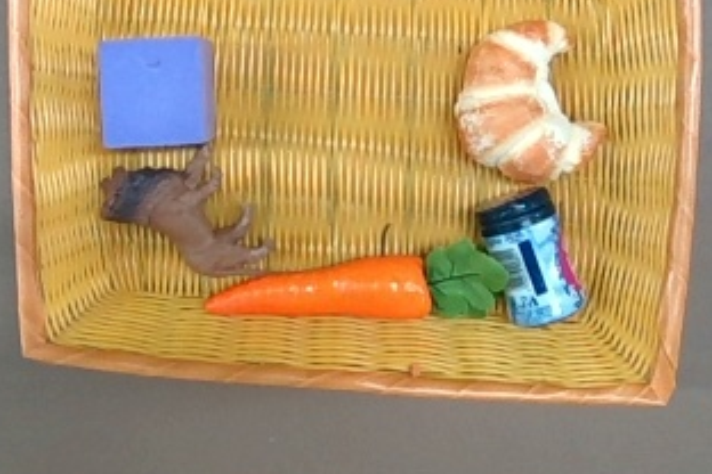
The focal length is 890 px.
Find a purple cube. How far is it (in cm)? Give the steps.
Location: (154, 80)
Edge pixels: (101, 94), (213, 90)
Span in the image = sqrt((213 - 101)**2 + (94 - 90)**2) = 112 px
True span ~ 6.4 cm
Distance from the camera = focal length * true span / span in the image = 890 * 6.4 / 112 = 50.9 cm
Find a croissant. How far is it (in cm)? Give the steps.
Location: (514, 128)
Edge pixels: (492, 35), (551, 178)
Span in the image = sqrt((551 - 492)**2 + (178 - 35)**2) = 155 px
True span ~ 9.2 cm
Distance from the camera = focal length * true span / span in the image = 890 * 9.2 / 155 = 52.8 cm
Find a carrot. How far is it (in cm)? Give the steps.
Location: (373, 285)
Edge pixels: (236, 287), (427, 287)
Span in the image = 427 - 236 = 191 px
True span ~ 12.0 cm
Distance from the camera = focal length * true span / span in the image = 890 * 12.0 / 191 = 55.9 cm
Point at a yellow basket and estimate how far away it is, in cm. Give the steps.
Location: (343, 3)
Edge pixels: (12, 124), (695, 159)
Span in the image = sqrt((695 - 12)**2 + (159 - 124)**2) = 684 px
True span ~ 39.1 cm
Distance from the camera = focal length * true span / span in the image = 890 * 39.1 / 684 = 50.9 cm
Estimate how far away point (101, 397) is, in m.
0.591
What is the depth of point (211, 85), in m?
0.527
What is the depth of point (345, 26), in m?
0.558
